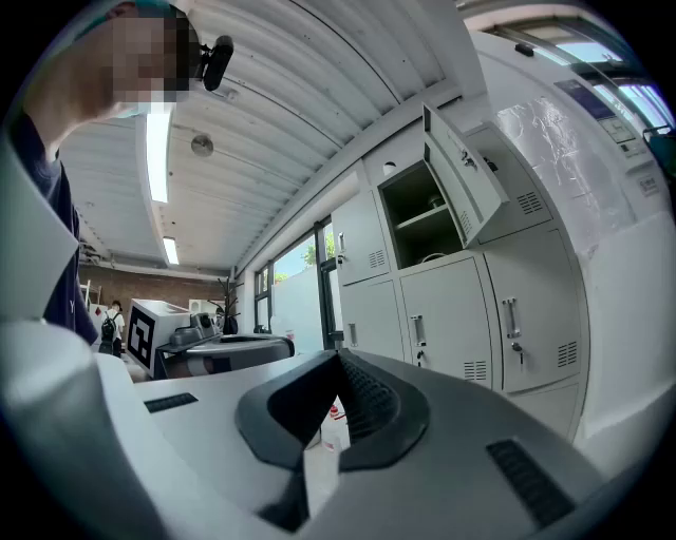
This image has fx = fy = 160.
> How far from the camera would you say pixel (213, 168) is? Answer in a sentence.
The camera is 4.5 feet from pixel (213, 168).
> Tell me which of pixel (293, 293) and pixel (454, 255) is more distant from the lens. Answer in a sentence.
My answer is pixel (293, 293).
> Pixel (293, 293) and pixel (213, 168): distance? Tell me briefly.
Around 6.9 feet.
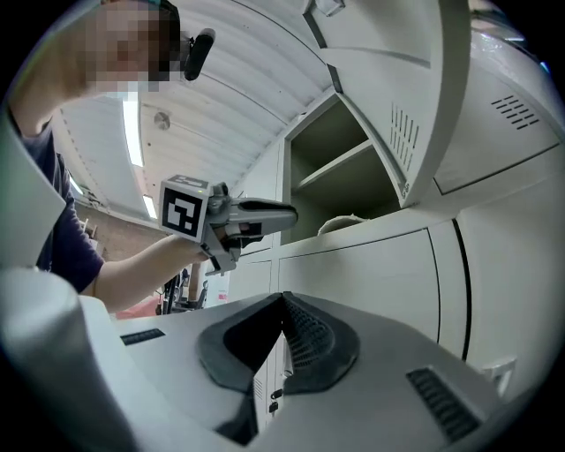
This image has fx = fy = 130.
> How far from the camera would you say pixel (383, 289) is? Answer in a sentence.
The camera is 0.4 feet from pixel (383, 289).
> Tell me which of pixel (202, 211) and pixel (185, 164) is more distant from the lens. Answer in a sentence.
My answer is pixel (185, 164).
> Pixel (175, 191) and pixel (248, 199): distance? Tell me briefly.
Around 0.4 feet.
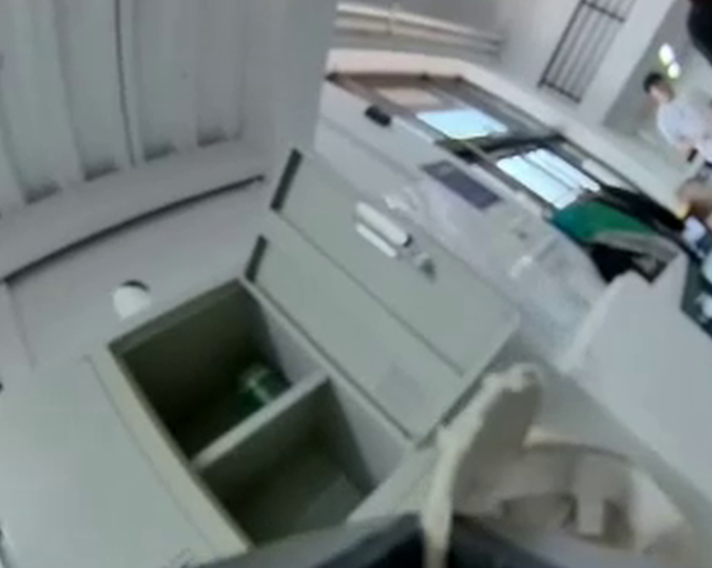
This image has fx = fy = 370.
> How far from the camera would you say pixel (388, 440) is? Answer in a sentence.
The camera is 1.8 feet from pixel (388, 440).
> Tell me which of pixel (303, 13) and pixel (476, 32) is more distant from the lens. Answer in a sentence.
My answer is pixel (476, 32).
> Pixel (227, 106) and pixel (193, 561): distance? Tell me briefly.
Around 5.6 feet.
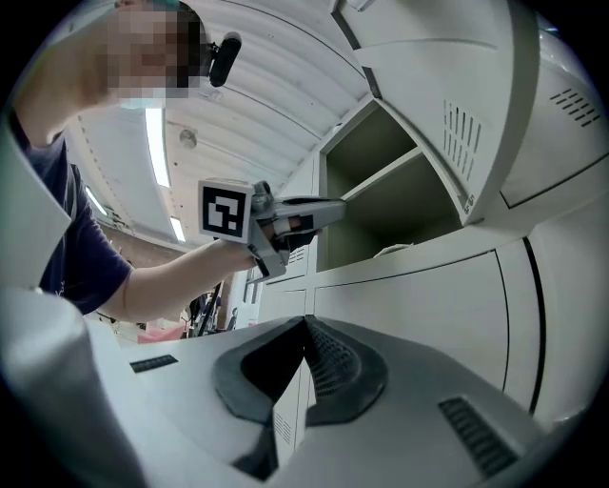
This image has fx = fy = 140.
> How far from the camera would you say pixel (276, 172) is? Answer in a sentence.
The camera is 5.9 feet from pixel (276, 172).
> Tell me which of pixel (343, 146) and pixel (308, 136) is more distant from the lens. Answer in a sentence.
My answer is pixel (308, 136).
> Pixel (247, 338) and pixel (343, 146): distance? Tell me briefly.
Around 1.8 feet.
